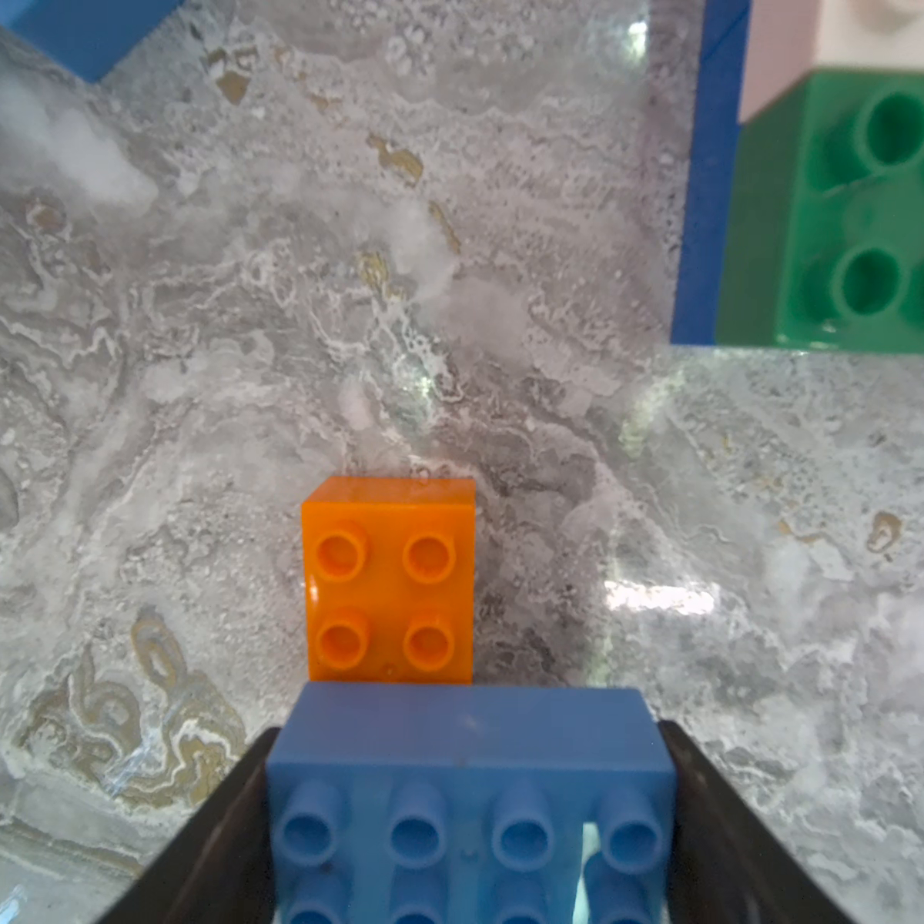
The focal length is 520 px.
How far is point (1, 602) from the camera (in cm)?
11.9
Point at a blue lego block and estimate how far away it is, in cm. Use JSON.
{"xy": [439, 794], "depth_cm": 7.8}
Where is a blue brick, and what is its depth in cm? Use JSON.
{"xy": [85, 33], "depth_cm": 8.9}
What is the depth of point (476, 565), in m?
0.116
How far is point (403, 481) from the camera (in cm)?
10.9
